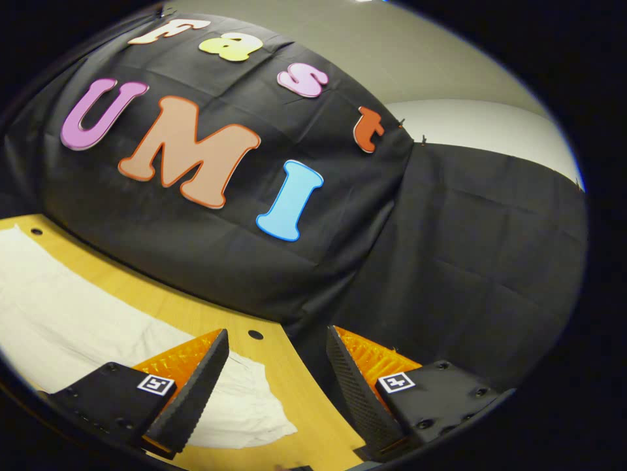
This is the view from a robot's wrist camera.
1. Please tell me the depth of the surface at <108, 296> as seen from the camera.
approximately 28.5 cm
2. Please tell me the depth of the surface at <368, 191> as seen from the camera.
approximately 84.5 cm
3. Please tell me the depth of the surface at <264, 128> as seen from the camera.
approximately 52.2 cm
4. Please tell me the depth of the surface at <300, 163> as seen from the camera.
approximately 62.2 cm
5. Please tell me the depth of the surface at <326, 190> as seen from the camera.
approximately 71.5 cm
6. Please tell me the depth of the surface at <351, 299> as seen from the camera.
approximately 92.9 cm
